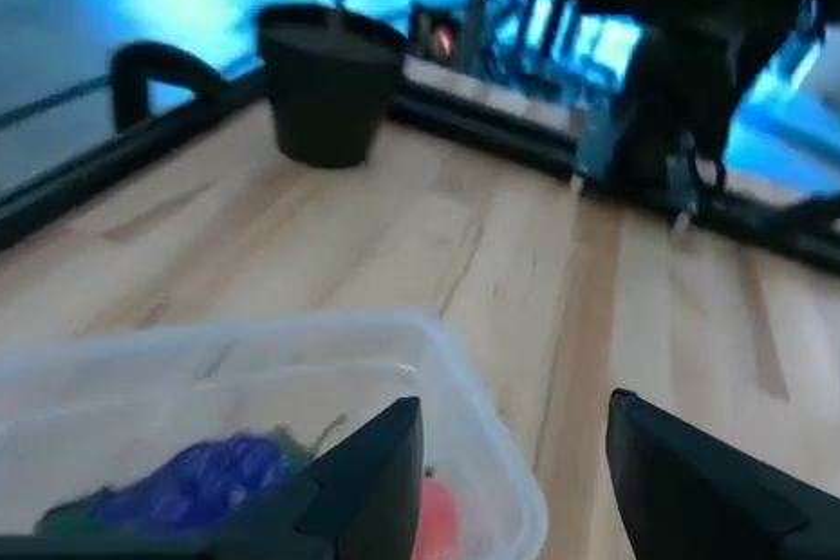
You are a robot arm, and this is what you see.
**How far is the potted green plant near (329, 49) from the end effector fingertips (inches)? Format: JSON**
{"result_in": 16.1}

